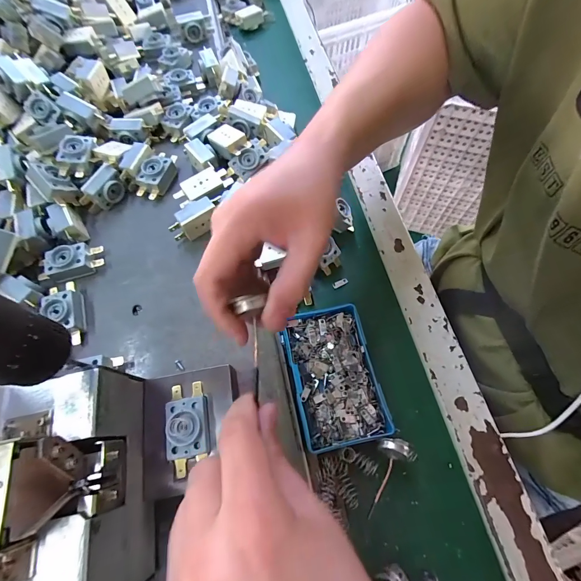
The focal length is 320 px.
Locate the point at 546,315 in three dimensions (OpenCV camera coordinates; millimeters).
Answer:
(199, 20, 245)

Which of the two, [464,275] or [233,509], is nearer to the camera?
[233,509]

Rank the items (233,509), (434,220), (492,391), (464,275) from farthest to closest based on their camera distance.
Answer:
(434,220)
(464,275)
(492,391)
(233,509)

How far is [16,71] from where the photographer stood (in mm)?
346

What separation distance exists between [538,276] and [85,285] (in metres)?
0.399

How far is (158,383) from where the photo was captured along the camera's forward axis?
242 mm

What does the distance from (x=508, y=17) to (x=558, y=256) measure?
0.558 ft

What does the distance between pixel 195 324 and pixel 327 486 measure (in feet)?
0.567

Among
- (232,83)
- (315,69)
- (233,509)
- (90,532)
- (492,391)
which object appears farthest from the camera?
(315,69)

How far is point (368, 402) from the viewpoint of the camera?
10.78 inches

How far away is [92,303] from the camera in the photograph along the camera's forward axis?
300 millimetres

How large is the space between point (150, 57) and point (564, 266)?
524mm

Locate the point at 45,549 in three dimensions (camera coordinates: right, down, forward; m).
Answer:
(-0.121, 0.128, 0.156)

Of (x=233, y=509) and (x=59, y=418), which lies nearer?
(x=233, y=509)

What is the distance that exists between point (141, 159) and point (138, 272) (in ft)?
0.409

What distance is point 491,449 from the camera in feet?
0.857

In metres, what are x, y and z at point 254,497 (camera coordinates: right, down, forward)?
(-0.014, 0.079, 0.120)

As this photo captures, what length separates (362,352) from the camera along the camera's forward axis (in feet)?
0.918

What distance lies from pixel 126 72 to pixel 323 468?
49.0 cm

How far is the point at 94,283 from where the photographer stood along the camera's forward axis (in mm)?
307

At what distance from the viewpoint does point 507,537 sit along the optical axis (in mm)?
237

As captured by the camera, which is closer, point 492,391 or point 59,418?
point 59,418

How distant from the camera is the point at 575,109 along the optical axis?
20.0cm
